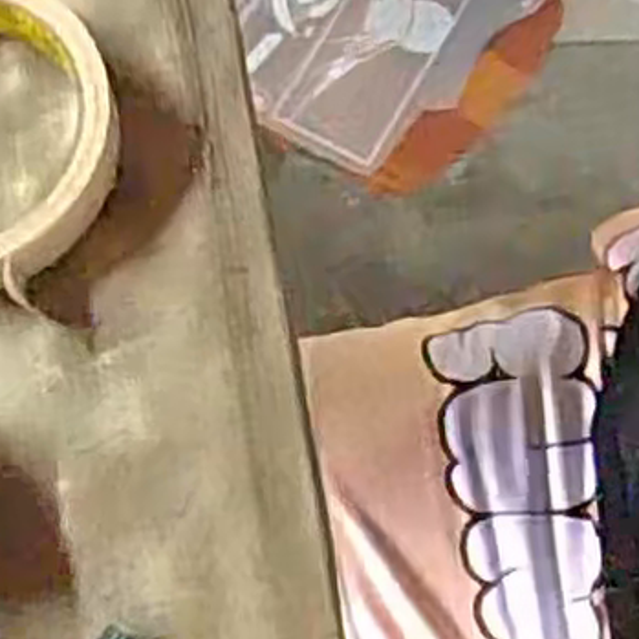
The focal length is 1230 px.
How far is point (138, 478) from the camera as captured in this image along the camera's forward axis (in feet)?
1.046

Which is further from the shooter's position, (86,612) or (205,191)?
(205,191)

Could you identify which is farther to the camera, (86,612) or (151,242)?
(151,242)

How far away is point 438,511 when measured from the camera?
50.5 cm

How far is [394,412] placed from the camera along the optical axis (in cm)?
51.7

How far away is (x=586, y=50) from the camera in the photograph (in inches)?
50.40

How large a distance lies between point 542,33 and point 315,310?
386 mm

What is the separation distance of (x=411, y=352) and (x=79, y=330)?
0.783 feet

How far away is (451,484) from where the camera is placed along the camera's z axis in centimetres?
50.5

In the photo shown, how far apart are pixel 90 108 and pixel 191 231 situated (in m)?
0.043

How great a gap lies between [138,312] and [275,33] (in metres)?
0.968

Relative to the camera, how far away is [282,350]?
13.36 inches

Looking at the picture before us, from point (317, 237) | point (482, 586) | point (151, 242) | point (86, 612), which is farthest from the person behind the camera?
point (317, 237)

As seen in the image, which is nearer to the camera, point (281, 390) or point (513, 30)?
point (281, 390)

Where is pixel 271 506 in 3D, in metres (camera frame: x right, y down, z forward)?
(-0.013, 0.049, 0.321)

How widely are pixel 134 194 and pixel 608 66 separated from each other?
1018mm

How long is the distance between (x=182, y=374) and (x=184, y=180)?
5.7cm

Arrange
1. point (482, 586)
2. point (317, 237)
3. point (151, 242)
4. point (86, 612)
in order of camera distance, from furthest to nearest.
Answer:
point (317, 237), point (482, 586), point (151, 242), point (86, 612)

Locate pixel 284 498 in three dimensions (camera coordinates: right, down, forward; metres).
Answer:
(-0.009, 0.047, 0.323)

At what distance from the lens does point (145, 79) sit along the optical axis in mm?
356

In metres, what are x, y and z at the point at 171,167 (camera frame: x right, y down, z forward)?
(-0.042, -0.043, 0.349)

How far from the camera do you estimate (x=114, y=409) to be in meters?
0.326

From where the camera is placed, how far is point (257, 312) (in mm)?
342
